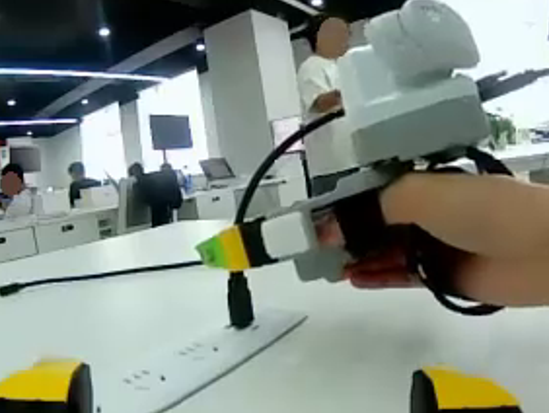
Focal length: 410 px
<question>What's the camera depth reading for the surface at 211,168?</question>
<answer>I'd estimate 149.1 inches.</answer>
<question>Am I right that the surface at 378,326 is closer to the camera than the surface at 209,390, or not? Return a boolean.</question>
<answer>false</answer>
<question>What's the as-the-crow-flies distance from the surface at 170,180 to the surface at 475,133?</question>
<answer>I'd say 87.9 inches.</answer>
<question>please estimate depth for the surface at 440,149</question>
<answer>Somewhere near 6.9 inches.</answer>
